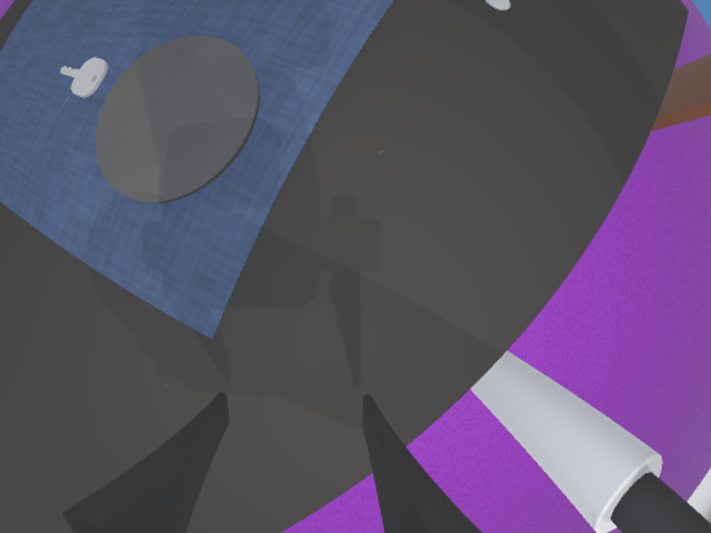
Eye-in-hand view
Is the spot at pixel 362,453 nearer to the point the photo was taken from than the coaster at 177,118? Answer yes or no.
no
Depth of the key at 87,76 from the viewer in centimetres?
11.4
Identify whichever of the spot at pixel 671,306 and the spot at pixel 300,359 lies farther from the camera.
spot at pixel 671,306
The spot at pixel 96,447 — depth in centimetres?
13.2
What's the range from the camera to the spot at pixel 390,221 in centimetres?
13.9
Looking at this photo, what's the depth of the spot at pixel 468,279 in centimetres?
14.4
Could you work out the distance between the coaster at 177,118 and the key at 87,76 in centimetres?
8.4
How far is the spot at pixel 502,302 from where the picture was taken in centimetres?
14.6
